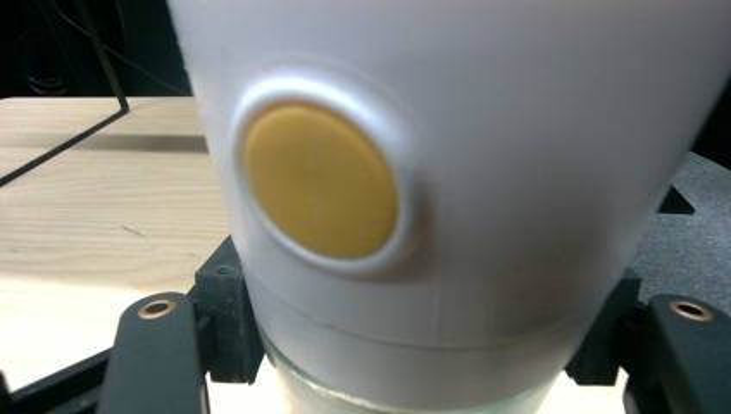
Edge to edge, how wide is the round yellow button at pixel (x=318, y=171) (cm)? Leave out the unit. 2.1
